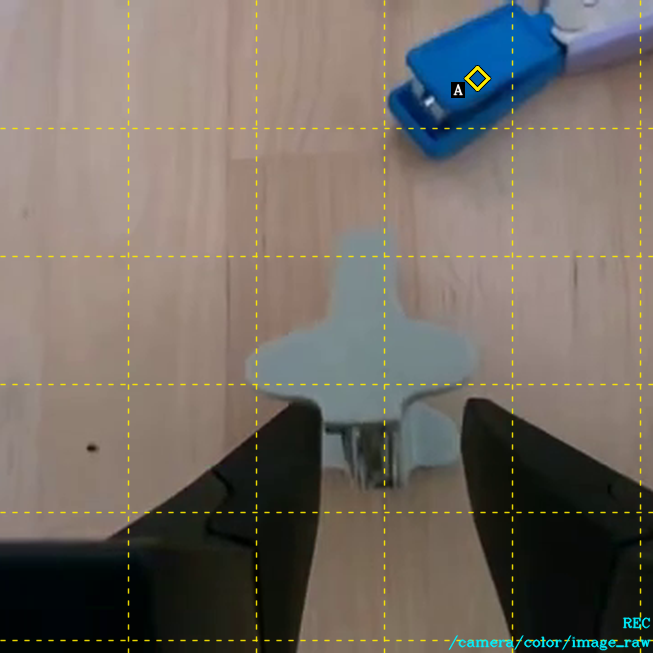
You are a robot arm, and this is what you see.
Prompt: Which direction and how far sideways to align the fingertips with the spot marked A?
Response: right 0.7in

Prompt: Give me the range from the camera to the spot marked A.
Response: 4.8in

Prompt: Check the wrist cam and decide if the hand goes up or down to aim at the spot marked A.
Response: up

